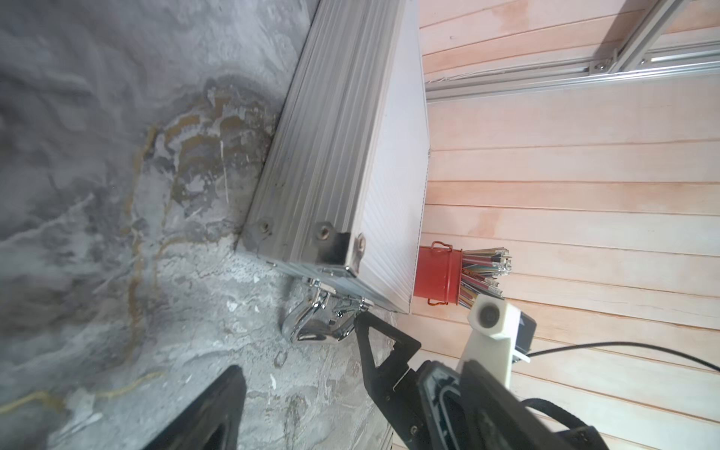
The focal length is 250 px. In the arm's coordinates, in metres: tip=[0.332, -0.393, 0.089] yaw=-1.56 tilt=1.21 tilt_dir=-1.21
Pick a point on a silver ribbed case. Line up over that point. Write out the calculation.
Silver ribbed case: at (336, 216)
Where the gripper would land: (213, 334)
Gap right in the image: about 0.026 m
Gap up in the image: about 0.053 m
Image right, in the arm's axes = (cos(yaw), sin(yaw)) = (cos(-1.56), sin(-1.56)) = (0.011, -1.000)
Image up, in the arm's axes = (-sin(yaw), cos(yaw)) = (1.000, 0.011)
Move = gap right * image right + gap up * image up = 0.026 * (0.011, -1.000) + 0.053 * (1.000, 0.011) = (0.053, -0.025) m
New position = tip + move = (0.332, -0.393) + (0.053, -0.025) = (0.385, -0.418) m
Distance to move = sqrt(0.053^2 + (-0.025)^2) = 0.059 m
Lined up before moving (within 0.02 m)? 0.059 >= 0.02, so no
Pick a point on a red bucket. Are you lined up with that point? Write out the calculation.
Red bucket: at (438, 261)
Where the gripper would land: (213, 334)
Gap right in the image: about 0.362 m
Gap up in the image: about -0.047 m (measured parallel to the ground, though from here the point appears above the landing spot)
Image right, in the arm's axes = (cos(yaw), sin(yaw)) = (cos(-1.56), sin(-1.56)) = (0.011, -1.000)
Image up, in the arm's axes = (-sin(yaw), cos(yaw)) = (1.000, 0.011)
Move = gap right * image right + gap up * image up = 0.362 * (0.011, -1.000) + (-0.047) * (1.000, 0.011) = (-0.043, -0.363) m
New position = tip + move = (0.332, -0.393) + (-0.043, -0.363) = (0.289, -0.756) m
Distance to move = sqrt((-0.043)^2 + (-0.363)^2) = 0.366 m
Lined up (within 0.02 m)? 0.366 >= 0.02, so no
